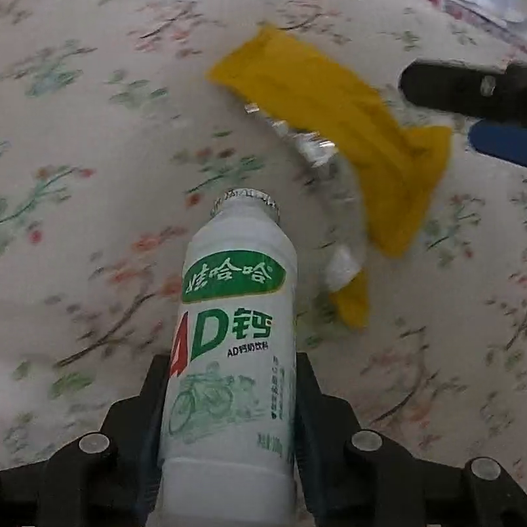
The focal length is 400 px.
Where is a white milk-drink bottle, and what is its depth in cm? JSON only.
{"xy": [232, 347], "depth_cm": 9.1}
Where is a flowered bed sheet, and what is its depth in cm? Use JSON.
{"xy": [35, 137], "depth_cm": 16.2}
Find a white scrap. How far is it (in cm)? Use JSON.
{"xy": [343, 269], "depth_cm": 16.5}
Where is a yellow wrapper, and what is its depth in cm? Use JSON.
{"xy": [330, 111], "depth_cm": 17.9}
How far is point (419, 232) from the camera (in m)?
0.181
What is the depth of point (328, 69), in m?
0.189
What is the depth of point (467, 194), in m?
0.196
